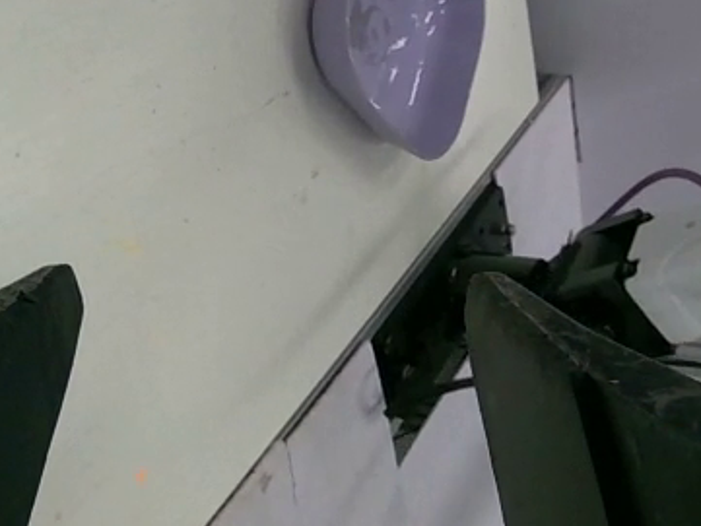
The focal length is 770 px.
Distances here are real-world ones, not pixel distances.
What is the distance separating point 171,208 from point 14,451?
20.4cm

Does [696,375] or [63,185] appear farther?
[696,375]

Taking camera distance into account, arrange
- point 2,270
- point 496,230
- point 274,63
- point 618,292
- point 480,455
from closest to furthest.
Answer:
point 2,270
point 274,63
point 618,292
point 496,230
point 480,455

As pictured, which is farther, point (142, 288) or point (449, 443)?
point (449, 443)

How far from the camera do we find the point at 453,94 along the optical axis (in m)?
0.46

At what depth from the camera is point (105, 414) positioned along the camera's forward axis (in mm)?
296

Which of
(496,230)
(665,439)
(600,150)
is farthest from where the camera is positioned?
(600,150)

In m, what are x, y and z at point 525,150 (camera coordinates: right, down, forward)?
(0.147, -0.096, 0.650)

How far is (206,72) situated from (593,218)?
58.3 cm

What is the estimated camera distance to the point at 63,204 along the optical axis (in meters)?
0.27

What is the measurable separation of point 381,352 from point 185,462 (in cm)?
16.9

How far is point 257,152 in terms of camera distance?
35.6 cm

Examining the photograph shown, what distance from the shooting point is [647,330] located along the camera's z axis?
0.45 metres

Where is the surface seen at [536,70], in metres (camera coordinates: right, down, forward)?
(0.178, -0.185, 0.731)

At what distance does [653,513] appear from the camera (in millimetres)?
73

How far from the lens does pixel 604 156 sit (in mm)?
762

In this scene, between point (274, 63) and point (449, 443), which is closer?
point (274, 63)

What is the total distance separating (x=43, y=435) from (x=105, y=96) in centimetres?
17.8

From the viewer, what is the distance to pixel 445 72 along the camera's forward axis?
1.524 feet

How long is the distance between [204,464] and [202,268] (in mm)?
91

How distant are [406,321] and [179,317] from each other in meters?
0.20

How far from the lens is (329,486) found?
0.45 m

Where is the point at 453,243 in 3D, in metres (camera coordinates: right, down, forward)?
(0.071, -0.014, 0.541)
